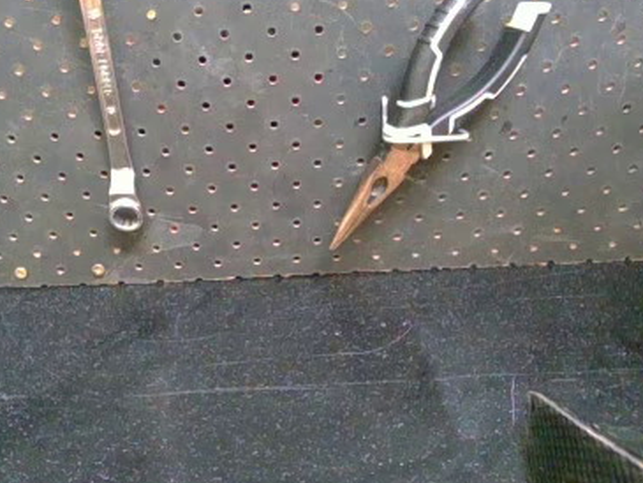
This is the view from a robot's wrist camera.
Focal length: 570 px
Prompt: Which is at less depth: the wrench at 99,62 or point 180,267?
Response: wrench at 99,62

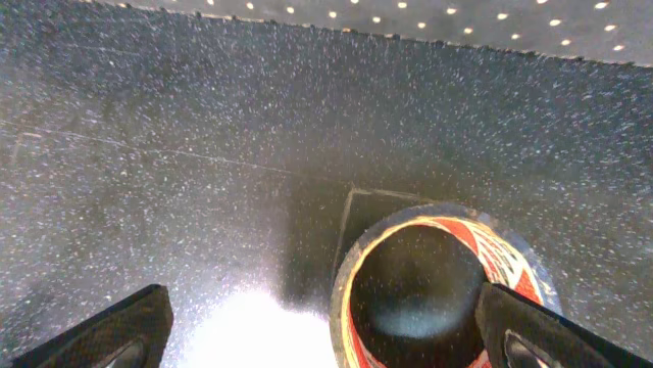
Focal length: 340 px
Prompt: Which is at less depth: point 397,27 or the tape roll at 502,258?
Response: tape roll at 502,258

